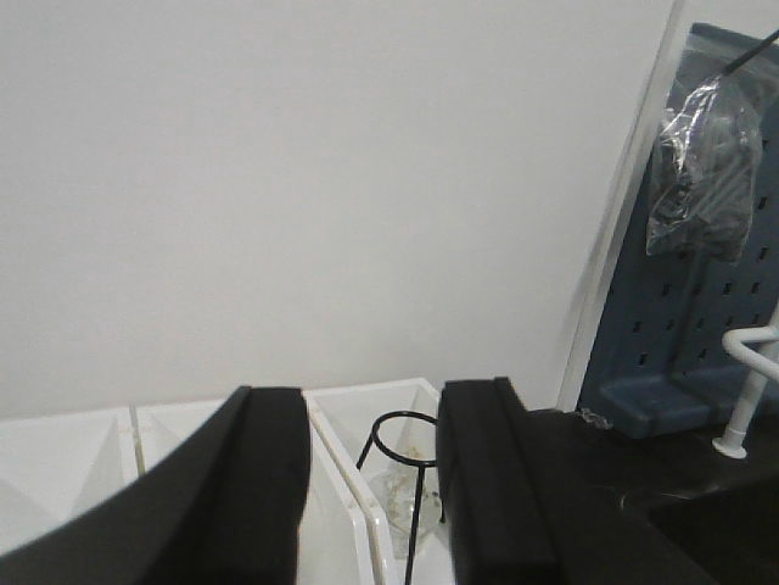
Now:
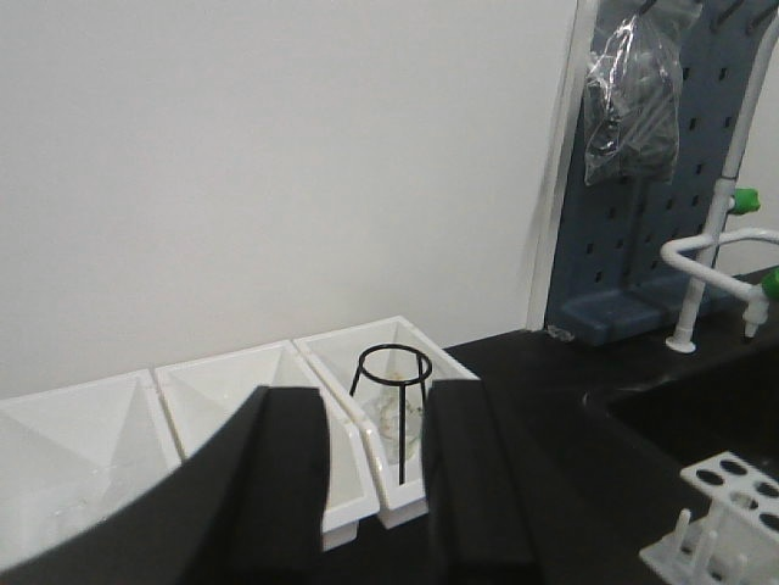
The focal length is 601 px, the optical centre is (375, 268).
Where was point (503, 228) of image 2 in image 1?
[545, 292]
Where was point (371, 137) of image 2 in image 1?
[415, 172]
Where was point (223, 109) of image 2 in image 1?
[254, 119]
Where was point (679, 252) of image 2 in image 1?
[744, 343]
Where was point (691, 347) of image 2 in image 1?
[742, 453]
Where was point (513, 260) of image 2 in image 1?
[551, 328]
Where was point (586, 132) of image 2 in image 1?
[651, 195]
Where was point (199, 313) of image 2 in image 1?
[194, 348]
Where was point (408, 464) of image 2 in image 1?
[417, 561]
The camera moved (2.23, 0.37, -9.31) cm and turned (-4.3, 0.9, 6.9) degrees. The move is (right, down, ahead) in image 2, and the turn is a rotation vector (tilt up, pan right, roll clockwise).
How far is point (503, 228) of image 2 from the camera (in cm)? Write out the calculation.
Match in image 1: (545, 292)
Lens distortion: small
Corrected for the turn = (545, 292) rotated by (4.3, -0.9, -6.9) degrees = (534, 227)
Shift in x = 534 − 503 = 31 px
Pixels from centre = 534 − 375 = 159 px
Depth = (focal length × move right − pixels from centre × move ahead) / shift = (601 × 2.23 − 159 × (-9.31)) / 31 = (1340.23 − (-1480.29)) / 31 = 2820.52 / 31 = 91.0 cm
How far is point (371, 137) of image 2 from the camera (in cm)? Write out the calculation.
Match in image 1: (415, 172)
Lens distortion: small
Corrected for the turn = (415, 172) rotated by (4.3, -0.9, -6.9) degrees = (391, 122)
Shift in x = 391 − 371 = 20 px
Pixels from centre = 391 − 375 = 16 px
Depth = (focal length × move right − pixels from centre × move ahead) / shift = (601 × 2.23 − 16 × (-9.31)) / 20 = (1340.23 − (-148.96)) / 20 = 1489.19 / 20 = 74.5 cm
